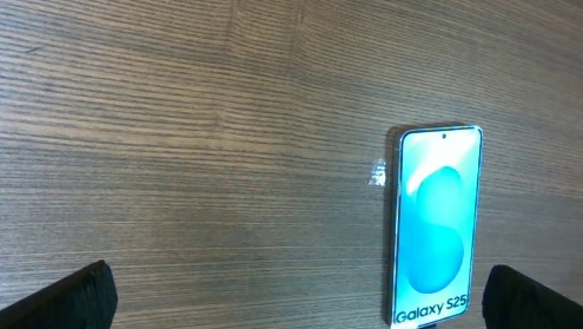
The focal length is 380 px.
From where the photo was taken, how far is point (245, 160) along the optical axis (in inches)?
8.44

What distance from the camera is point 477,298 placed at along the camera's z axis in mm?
308

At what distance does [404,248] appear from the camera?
25.9cm

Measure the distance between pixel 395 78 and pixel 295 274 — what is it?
0.14 m

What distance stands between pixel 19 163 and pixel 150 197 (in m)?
0.06

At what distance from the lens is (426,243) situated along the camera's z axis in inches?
10.42

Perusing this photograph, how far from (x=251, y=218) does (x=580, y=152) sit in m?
0.30

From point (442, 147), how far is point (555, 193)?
149mm

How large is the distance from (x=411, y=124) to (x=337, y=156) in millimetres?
58

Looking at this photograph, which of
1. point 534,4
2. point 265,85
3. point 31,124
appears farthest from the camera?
point 534,4

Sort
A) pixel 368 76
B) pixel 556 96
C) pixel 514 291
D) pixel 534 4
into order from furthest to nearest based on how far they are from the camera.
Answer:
pixel 556 96
pixel 534 4
pixel 368 76
pixel 514 291

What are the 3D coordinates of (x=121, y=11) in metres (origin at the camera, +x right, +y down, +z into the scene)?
(-0.079, -0.072, 0.178)

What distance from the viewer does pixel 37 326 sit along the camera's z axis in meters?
0.07

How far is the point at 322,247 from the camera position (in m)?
0.24

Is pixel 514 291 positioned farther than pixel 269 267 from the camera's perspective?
No

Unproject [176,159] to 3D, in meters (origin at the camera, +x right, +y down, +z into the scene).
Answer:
(-0.060, -0.003, 0.201)

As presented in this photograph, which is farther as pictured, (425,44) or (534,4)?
(534,4)

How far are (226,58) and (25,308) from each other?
0.15 m

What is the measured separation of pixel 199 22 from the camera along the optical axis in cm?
19.2

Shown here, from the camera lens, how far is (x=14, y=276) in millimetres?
185

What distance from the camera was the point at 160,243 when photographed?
20.6 centimetres

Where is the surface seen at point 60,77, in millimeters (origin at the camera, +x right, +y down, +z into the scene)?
(-105, -40, 175)

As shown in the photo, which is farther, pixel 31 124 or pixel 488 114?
pixel 488 114
